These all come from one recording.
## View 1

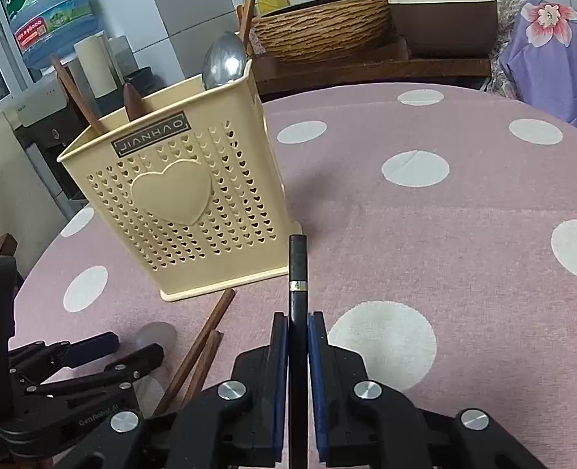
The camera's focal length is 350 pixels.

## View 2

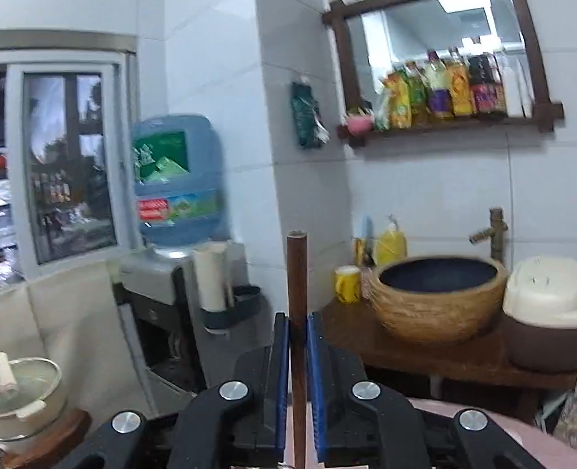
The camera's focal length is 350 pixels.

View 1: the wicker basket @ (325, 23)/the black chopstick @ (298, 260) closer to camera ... the black chopstick
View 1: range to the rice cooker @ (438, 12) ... 51.0 centimetres
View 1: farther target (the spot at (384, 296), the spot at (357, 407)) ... the spot at (384, 296)
